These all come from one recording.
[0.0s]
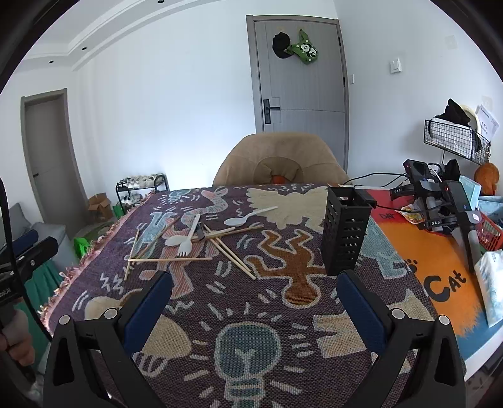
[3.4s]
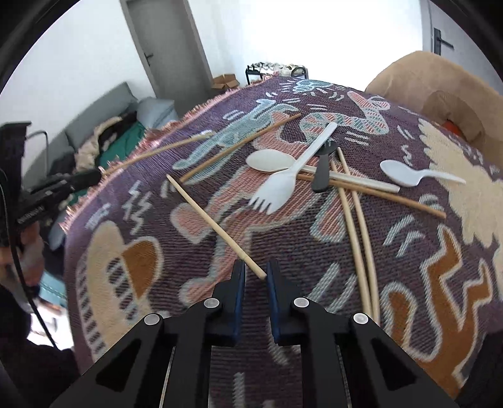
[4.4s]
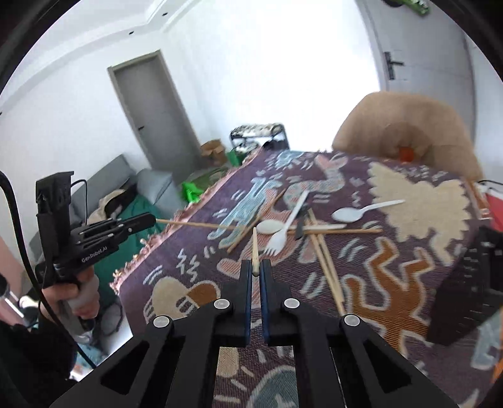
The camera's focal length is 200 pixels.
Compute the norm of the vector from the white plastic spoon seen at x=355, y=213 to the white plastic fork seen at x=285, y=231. 5.1 inches.
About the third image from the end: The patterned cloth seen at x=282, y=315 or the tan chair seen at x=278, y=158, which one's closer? The patterned cloth.
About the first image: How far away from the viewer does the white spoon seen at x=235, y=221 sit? 17.1 inches.
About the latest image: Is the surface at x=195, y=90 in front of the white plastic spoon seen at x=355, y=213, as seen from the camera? No.
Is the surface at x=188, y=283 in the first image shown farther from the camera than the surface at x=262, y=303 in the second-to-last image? Yes.
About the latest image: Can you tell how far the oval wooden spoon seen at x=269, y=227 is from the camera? 13.5 inches.
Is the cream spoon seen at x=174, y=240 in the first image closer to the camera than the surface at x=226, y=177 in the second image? No.
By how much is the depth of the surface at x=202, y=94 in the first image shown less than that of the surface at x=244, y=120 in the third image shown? 24.0 inches.
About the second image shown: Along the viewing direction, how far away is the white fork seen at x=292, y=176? 6.6 inches.
